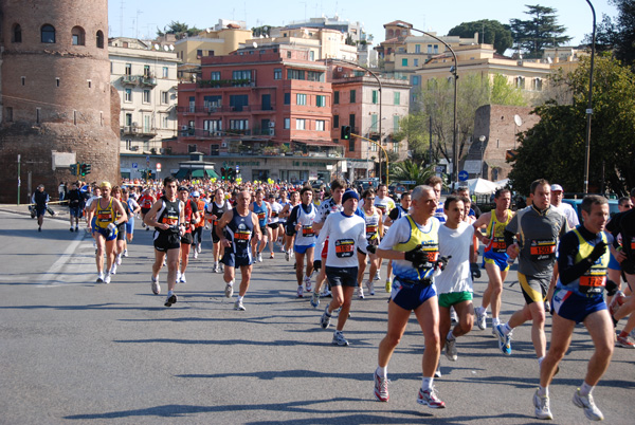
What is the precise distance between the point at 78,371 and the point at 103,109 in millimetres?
52560

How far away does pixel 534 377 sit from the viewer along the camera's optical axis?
7344mm

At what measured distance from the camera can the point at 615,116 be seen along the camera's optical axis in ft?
99.6

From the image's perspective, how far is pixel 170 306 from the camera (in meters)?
11.3

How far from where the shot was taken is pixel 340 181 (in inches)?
423

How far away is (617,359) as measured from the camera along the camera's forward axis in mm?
8164

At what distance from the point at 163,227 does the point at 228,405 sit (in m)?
5.62

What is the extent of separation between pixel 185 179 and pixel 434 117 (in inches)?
1078

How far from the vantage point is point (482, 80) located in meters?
72.9

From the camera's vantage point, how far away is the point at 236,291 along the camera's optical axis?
13203 mm

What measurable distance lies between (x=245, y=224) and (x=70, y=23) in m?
48.5

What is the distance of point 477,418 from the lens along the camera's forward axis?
19.7 ft

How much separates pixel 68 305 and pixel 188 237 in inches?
110

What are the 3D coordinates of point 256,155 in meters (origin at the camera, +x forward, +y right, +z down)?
(77.00, -6.65, -6.18)

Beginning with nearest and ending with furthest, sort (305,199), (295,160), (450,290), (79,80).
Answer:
(450,290) < (305,199) < (79,80) < (295,160)

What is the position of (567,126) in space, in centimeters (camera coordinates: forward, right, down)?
(3198, 1135, -391)

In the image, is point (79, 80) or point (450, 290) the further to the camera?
point (79, 80)

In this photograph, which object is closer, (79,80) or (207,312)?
(207,312)

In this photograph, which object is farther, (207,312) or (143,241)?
(143,241)

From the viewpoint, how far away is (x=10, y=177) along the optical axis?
54250 mm

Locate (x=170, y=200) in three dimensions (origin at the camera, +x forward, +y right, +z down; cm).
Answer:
(1182, -246, -20)

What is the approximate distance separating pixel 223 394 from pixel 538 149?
29.5 metres

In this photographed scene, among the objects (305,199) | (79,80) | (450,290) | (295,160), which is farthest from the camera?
(295,160)
